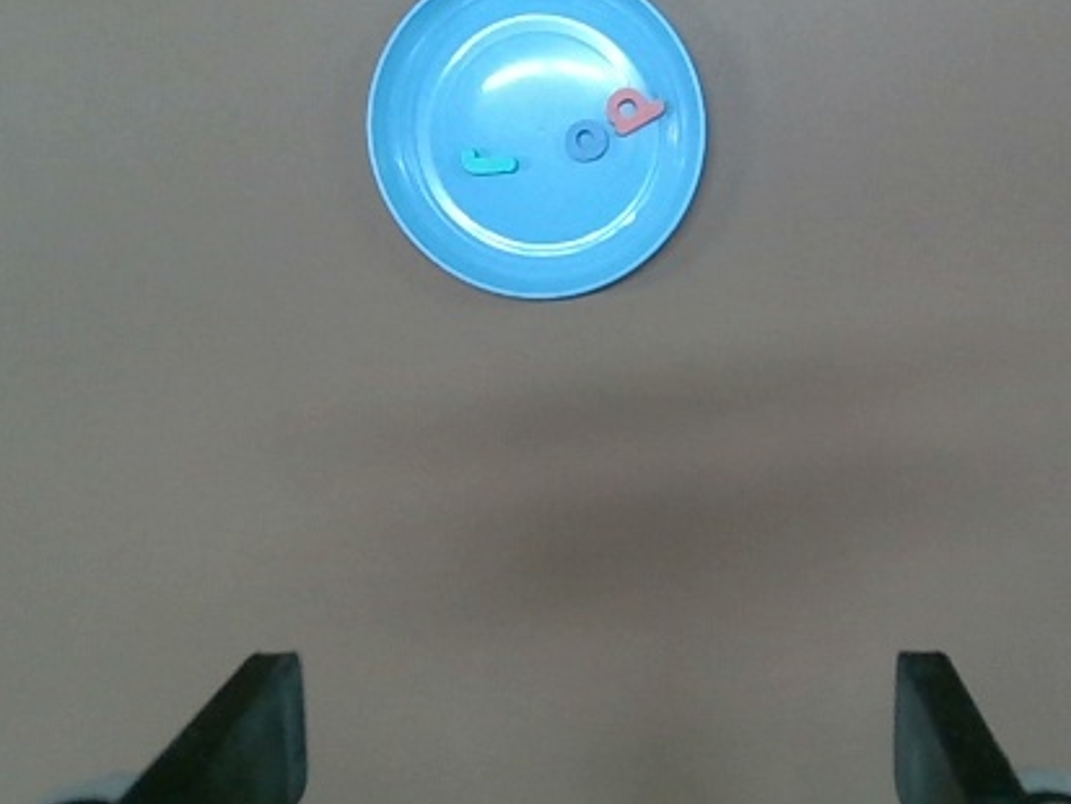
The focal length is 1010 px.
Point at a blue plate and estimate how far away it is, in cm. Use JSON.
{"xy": [535, 94], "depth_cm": 59.9}
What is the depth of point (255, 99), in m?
0.608
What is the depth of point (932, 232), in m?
0.620
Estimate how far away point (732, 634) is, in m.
0.658
